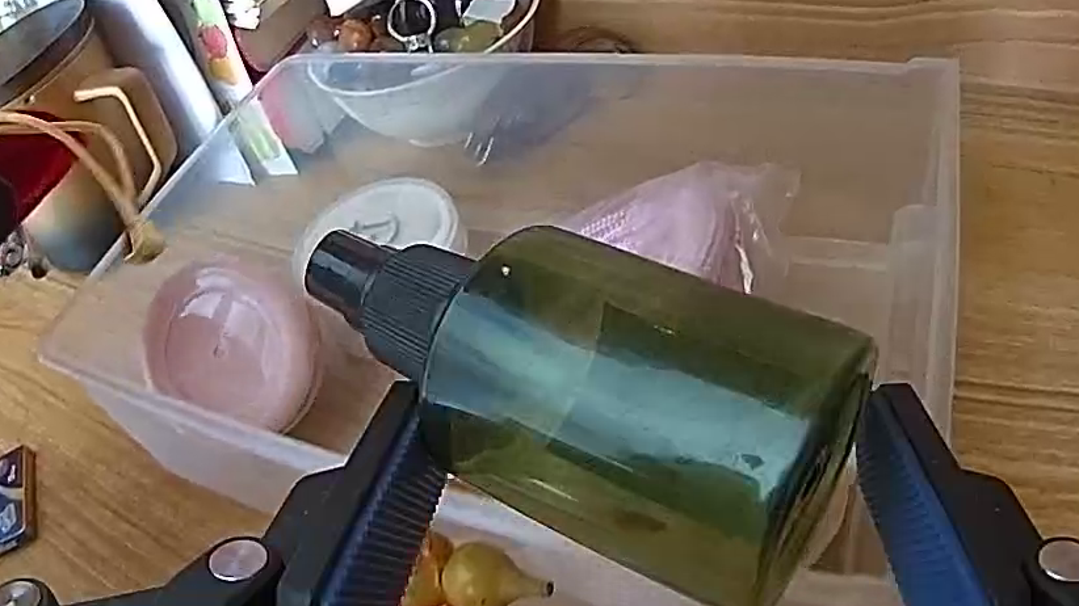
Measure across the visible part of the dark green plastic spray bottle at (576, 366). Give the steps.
Real span ≈ 3.9 cm
Endpoints: (526, 514), (616, 249)
Apparent span = √((616 - 526)² + (514 - 249)²) = 280 px
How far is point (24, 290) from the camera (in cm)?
34.7
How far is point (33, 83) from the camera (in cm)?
28.3
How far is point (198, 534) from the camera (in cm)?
23.2
